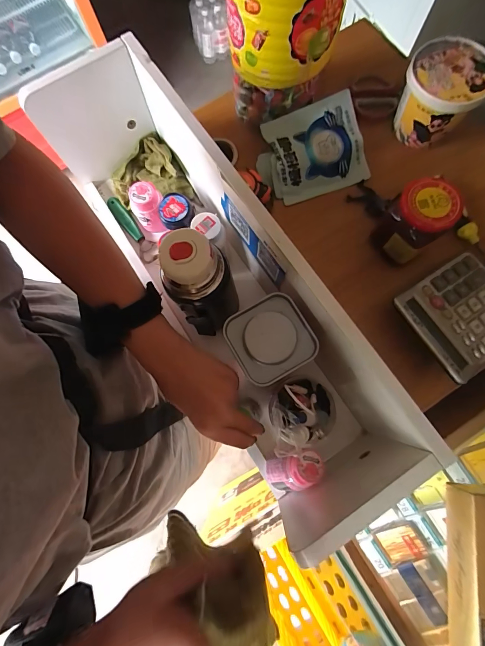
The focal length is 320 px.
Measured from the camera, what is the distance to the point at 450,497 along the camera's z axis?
0.337 metres

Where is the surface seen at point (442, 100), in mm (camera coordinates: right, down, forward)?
(261, -292, 421)

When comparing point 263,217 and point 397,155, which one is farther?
point 397,155

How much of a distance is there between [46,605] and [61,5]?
1.521m

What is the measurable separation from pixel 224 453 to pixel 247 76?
1127mm

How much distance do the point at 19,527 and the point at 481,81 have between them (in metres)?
0.659

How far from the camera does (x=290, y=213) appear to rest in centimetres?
50.2

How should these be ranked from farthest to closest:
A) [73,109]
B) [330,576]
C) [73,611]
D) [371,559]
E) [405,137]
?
[330,576] > [371,559] > [405,137] > [73,109] > [73,611]

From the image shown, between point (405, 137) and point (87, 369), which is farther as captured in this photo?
point (405, 137)

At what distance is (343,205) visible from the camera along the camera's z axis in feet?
1.612

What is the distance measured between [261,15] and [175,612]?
0.558m

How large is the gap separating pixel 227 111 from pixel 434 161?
34.4cm

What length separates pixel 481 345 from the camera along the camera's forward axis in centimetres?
41.3

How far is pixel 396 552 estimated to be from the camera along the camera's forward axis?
22.06 inches

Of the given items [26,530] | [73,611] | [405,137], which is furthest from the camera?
[405,137]

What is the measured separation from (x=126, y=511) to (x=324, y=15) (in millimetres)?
569

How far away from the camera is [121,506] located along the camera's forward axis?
0.321 metres

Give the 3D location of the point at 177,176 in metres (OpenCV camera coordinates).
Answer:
(-0.103, -0.232, 0.508)

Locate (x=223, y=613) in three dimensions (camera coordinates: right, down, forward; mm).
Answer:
(-12, 190, 209)

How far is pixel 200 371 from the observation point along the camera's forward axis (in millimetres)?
318

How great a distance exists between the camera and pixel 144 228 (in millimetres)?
520

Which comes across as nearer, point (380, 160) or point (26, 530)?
point (26, 530)

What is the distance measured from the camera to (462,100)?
41.7cm
